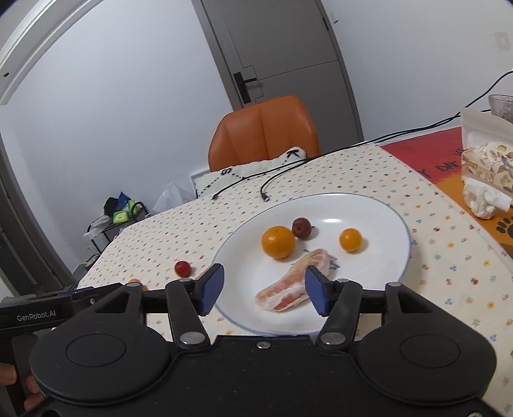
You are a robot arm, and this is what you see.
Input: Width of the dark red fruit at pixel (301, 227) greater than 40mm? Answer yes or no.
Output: no
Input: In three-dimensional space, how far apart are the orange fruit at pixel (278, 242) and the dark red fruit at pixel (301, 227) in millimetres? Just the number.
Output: 36
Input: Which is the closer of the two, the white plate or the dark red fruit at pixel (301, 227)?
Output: white plate
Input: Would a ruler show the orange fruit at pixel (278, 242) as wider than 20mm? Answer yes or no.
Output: yes
